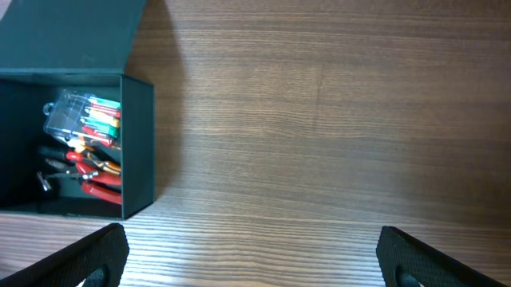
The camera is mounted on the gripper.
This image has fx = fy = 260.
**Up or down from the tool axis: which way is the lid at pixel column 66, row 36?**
Up

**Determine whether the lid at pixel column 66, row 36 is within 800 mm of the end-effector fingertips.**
Yes

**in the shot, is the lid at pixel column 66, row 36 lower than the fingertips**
No

